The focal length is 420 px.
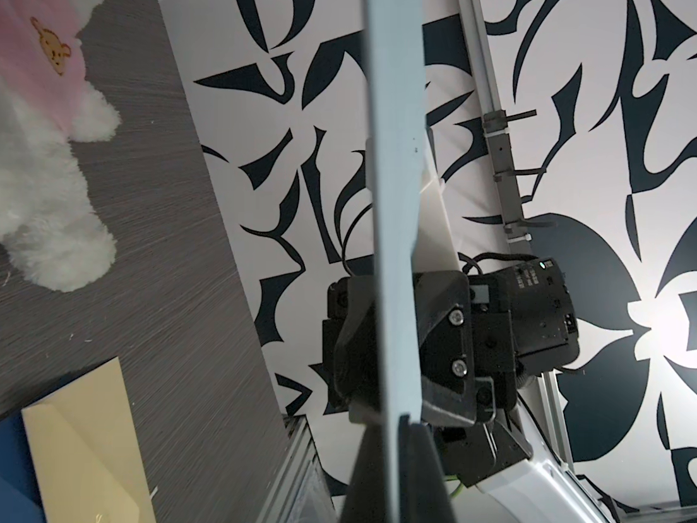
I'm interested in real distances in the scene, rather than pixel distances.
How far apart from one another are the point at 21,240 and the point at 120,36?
338mm

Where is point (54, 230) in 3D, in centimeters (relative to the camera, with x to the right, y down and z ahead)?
(-20.9, -2.4, 32.6)

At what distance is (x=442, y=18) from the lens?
1.944 feet

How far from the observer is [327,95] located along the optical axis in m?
0.661

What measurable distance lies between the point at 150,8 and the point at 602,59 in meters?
0.660

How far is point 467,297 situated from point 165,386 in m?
0.429

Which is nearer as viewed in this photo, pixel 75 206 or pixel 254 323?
pixel 75 206

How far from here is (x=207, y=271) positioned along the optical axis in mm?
631

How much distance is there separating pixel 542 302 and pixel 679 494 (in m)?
0.725

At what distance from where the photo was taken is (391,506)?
0.073 m

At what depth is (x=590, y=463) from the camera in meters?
0.736

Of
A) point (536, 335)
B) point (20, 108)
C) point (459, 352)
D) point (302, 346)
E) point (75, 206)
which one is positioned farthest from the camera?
point (302, 346)

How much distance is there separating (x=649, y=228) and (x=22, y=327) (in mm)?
770

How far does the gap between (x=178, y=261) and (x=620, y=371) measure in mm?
696

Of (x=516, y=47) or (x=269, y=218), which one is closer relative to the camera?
(x=516, y=47)

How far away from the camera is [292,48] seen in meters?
0.652

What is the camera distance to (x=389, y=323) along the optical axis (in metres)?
0.082

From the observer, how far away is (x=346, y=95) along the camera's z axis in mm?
655

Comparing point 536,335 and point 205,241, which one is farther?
point 205,241

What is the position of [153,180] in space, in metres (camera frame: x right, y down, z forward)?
(-0.241, -0.098, 0.549)

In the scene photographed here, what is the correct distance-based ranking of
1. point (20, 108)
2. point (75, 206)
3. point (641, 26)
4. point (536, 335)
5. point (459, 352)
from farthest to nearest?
point (641, 26)
point (75, 206)
point (20, 108)
point (536, 335)
point (459, 352)

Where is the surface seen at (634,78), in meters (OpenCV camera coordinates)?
(0.421, -0.252, 0.560)

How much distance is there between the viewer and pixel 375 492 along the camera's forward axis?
0.076m
